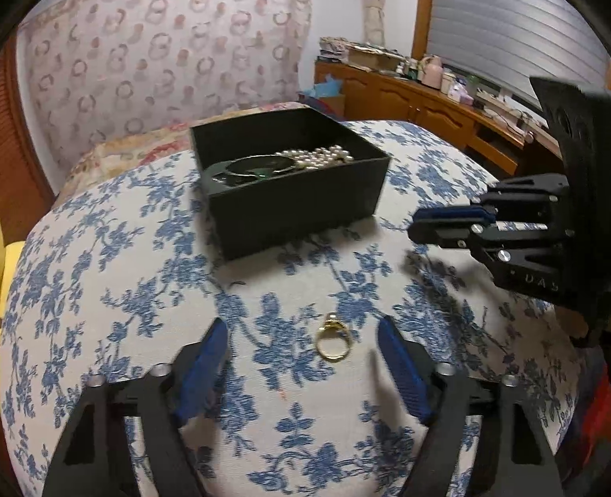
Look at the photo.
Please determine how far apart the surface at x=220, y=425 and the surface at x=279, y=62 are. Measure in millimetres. 2239
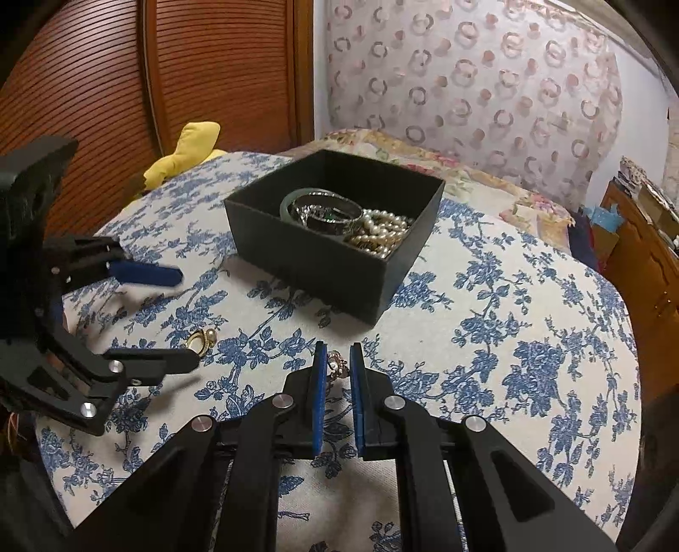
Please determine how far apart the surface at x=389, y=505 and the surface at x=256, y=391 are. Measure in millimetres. 96
